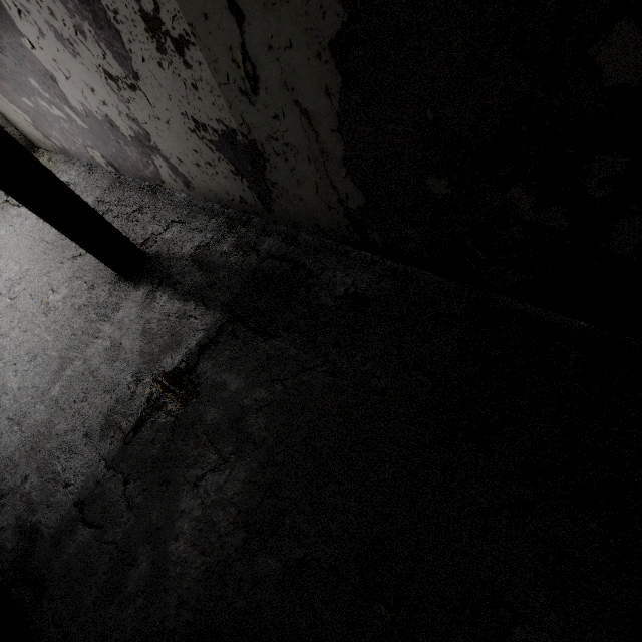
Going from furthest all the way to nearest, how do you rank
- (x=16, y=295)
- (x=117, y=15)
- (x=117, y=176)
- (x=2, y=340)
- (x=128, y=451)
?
(x=117, y=176)
(x=16, y=295)
(x=2, y=340)
(x=128, y=451)
(x=117, y=15)

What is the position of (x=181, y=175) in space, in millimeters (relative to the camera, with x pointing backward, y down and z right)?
(-5770, -2623, -2515)

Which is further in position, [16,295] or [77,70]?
[16,295]

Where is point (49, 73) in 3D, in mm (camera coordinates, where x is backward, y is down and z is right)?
(-5160, -3975, -4362)

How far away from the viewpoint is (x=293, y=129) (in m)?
3.42

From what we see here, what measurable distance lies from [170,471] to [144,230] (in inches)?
178

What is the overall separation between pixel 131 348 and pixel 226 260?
1998mm

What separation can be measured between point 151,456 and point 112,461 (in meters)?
0.58

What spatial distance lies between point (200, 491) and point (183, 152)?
16.0 feet

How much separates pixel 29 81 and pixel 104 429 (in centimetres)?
640

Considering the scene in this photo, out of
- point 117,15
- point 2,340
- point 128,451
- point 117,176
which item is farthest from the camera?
point 117,176

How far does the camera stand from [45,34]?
4.31 m

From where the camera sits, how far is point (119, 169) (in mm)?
7137

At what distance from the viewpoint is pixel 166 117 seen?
4484 millimetres

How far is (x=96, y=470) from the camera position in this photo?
418 cm

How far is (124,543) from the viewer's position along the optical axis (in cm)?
369

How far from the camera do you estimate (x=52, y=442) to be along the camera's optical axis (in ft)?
14.9

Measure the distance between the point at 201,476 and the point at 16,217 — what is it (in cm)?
813

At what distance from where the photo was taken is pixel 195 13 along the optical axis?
2.86 meters

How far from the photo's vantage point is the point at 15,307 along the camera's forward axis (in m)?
6.09

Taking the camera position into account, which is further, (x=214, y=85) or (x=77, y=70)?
(x=77, y=70)

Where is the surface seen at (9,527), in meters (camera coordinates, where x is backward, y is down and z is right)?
(-4.12, 2.65, -4.00)
